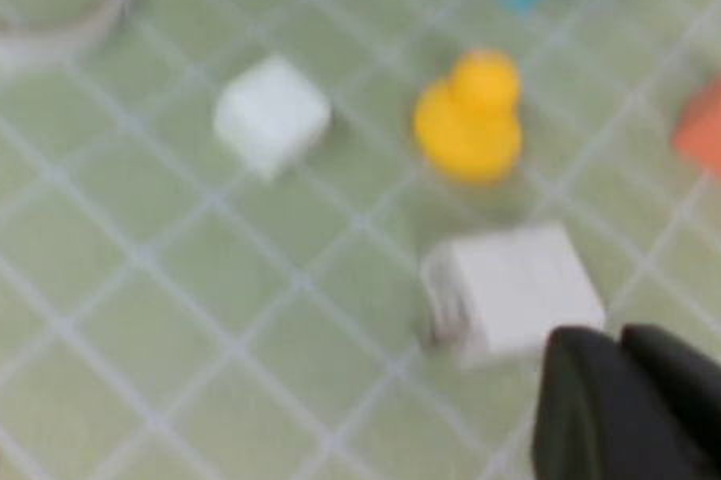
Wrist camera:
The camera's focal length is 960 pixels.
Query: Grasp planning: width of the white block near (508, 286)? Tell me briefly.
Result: Something like 6.2 centimeters.
